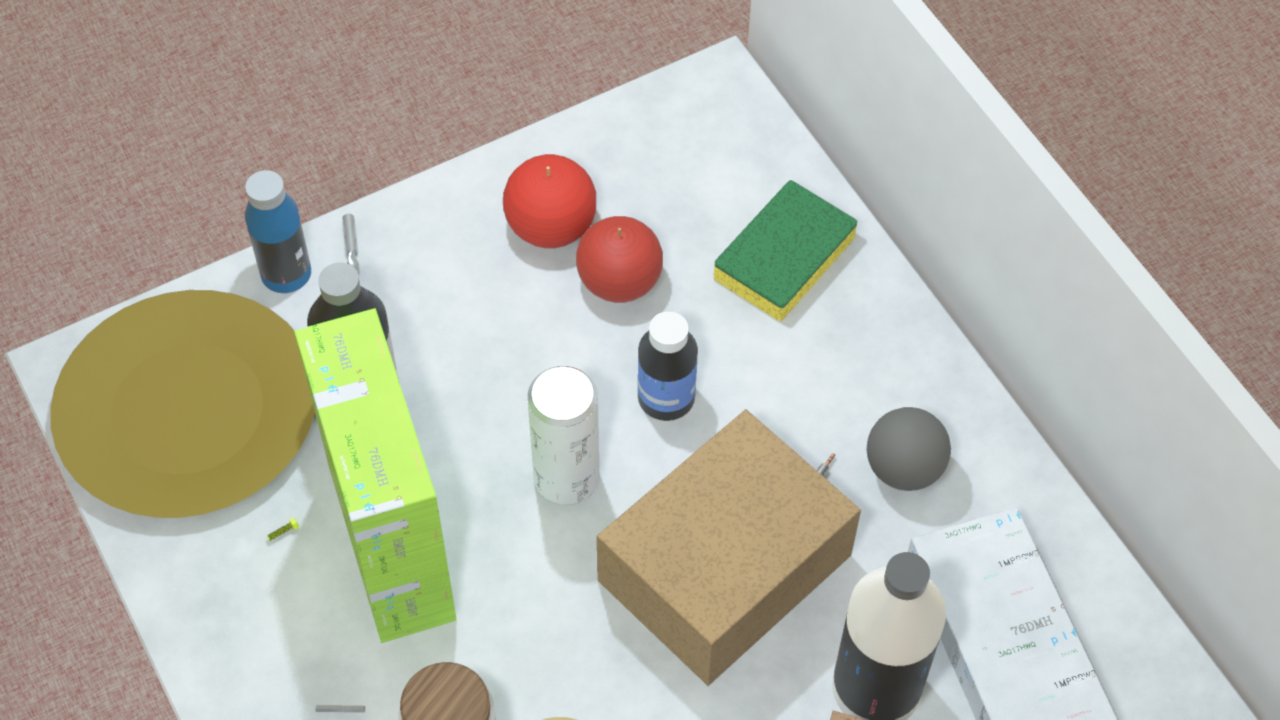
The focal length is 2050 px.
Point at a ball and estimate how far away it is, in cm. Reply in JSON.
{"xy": [908, 449], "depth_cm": 159.3}
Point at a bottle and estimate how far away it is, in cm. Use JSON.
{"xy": [889, 640], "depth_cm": 141.5}
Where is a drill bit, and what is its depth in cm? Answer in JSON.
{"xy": [350, 240], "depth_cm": 175.5}
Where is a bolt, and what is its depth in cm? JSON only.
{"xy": [283, 529], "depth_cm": 161.4}
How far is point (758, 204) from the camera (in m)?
1.79
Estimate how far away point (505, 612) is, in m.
1.59
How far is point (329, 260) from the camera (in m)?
1.76
